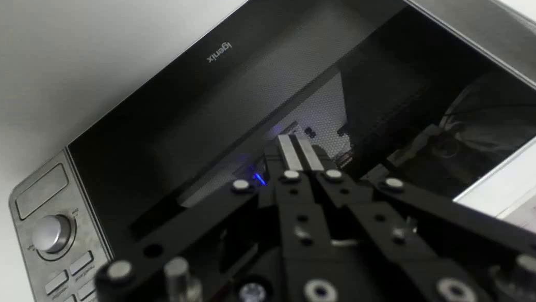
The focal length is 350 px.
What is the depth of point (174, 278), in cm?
8.3
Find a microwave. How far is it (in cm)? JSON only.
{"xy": [369, 59], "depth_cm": 28.5}
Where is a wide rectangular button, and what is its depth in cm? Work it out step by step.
Pixel: (84, 259)
Edge pixels: (70, 271), (91, 254)
Apparent size = √((91 − 70)² + (271 − 254)²) = 27 px
True size ≈ 2.3 cm
Distance from the camera = focal length × true size / apparent size = 350 × 2.3 / 27 = 29.8 cm
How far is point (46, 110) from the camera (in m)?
0.324
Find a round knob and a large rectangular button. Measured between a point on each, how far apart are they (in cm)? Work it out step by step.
Round knob: pixel (52, 226), depth ≈ 30.7 cm
Large rectangular button: pixel (41, 191), depth ≈ 34.1 cm
Gap across the image ≈ 3.6 cm
Depth gap = 34.1 − 30.7 = 3.4 cm
Distance = √(gap across the image² + depth gap²) = √(3.6² + 3.4²) = 5.0 cm
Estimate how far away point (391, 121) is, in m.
0.262
